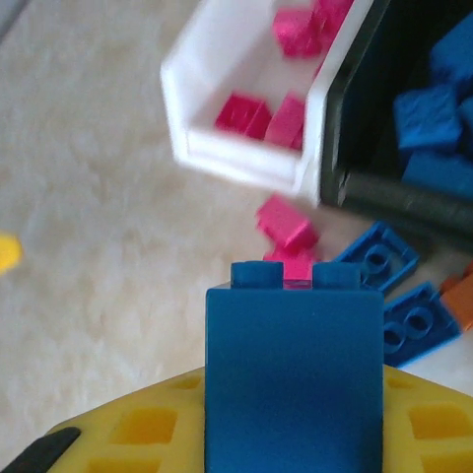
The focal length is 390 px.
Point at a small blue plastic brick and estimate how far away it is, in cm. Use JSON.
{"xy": [421, 324], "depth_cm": 20.2}
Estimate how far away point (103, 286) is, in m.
0.31
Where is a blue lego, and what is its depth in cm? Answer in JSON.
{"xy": [294, 355], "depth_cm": 7.0}
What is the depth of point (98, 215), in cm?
33.9
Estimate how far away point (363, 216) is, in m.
0.22
